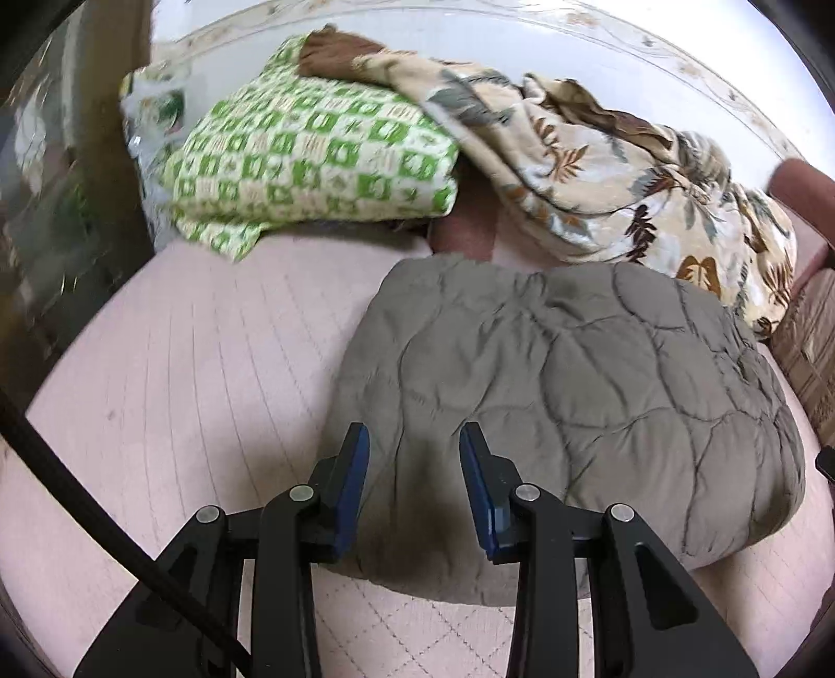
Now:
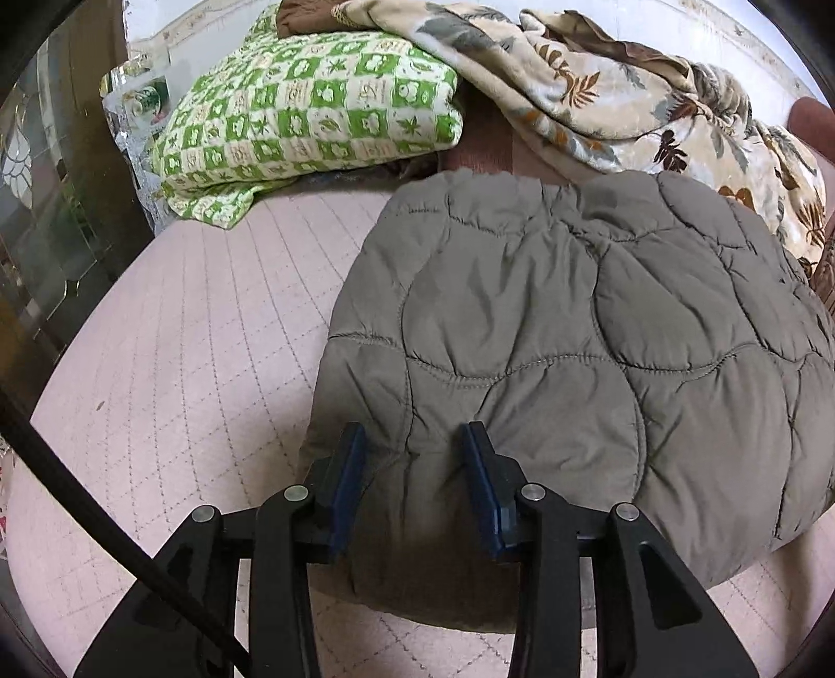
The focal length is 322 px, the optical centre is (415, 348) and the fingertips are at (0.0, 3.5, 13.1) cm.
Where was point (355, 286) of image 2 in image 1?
[362, 341]
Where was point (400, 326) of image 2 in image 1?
[398, 371]
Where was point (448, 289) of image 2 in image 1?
[437, 349]
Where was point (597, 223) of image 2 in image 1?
[554, 311]
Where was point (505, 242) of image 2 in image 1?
[482, 321]
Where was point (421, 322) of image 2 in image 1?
[415, 369]
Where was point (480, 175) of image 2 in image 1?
[468, 261]
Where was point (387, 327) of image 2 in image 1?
[388, 372]
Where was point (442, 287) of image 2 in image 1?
[432, 347]
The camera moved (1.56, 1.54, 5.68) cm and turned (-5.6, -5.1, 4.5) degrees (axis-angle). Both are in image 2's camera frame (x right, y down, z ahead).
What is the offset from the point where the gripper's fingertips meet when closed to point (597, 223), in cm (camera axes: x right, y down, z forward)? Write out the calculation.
In image 1: (554, 311)
Lens distortion: too large to triangulate
Estimated depth ≈ 16.6 cm
Right of the camera ≈ 11.3 cm
Down from the camera ≈ -7.7 cm
From the fingertips = (right, down, depth) − fingertips = (11.3, -7.7, 16.6) − (0.0, 3.5, 13.1) = (11.3, -11.2, 3.5) cm
Between the fingers? no
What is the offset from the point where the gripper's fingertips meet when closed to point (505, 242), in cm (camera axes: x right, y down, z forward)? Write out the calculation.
In image 1: (482, 321)
Lens distortion: too large to triangulate
Estimated depth ≈ 16.3 cm
Right of the camera ≈ 4.9 cm
Down from the camera ≈ -5.7 cm
From the fingertips = (right, down, depth) − fingertips = (4.9, -5.7, 16.3) − (0.0, 3.5, 13.1) = (4.9, -9.2, 3.2) cm
Between the fingers? no
